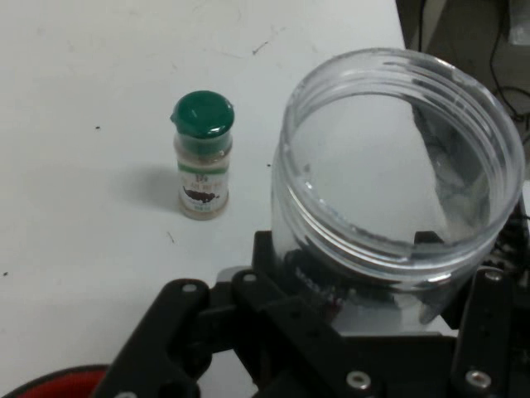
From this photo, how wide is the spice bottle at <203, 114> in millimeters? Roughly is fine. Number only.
33
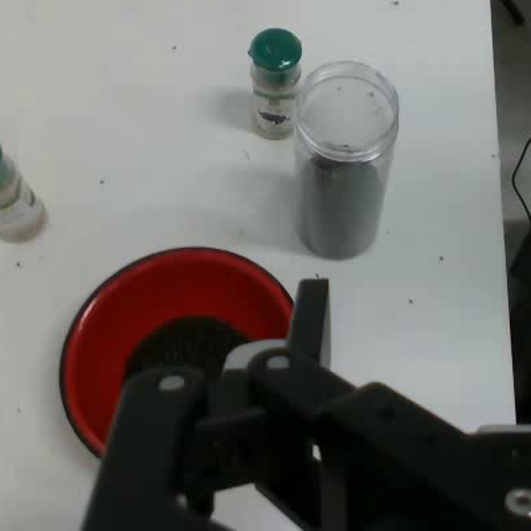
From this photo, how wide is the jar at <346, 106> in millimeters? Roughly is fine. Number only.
60
